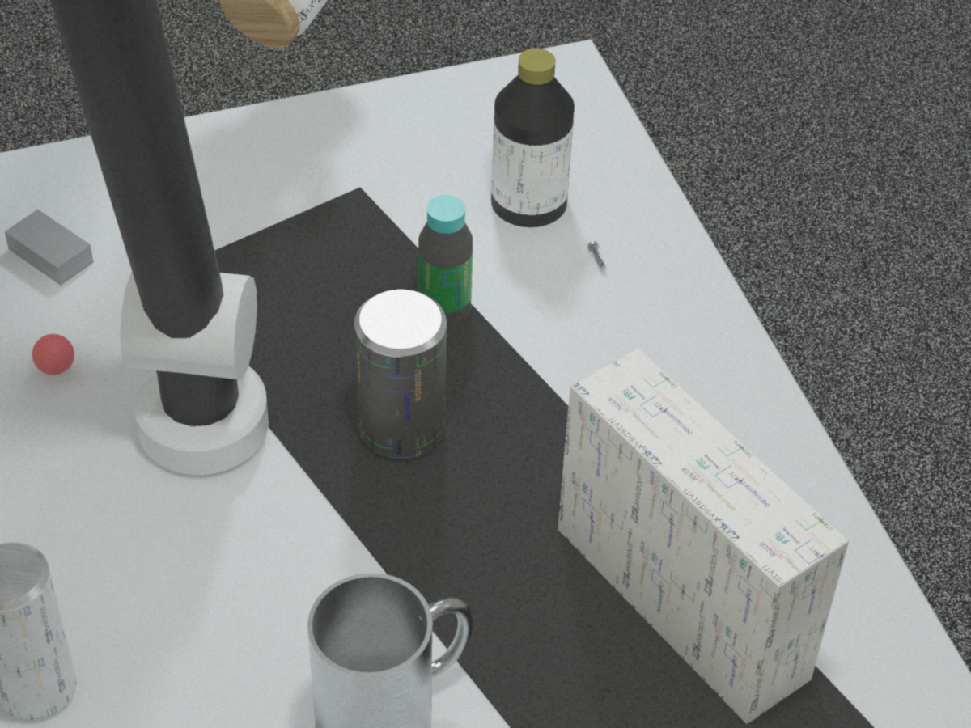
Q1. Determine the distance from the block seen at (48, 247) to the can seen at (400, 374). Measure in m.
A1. 0.4 m or so.

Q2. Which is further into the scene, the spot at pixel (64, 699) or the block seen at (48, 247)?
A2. The block seen at (48, 247).

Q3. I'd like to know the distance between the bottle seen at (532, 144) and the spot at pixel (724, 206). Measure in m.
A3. Estimated: 1.2 m.

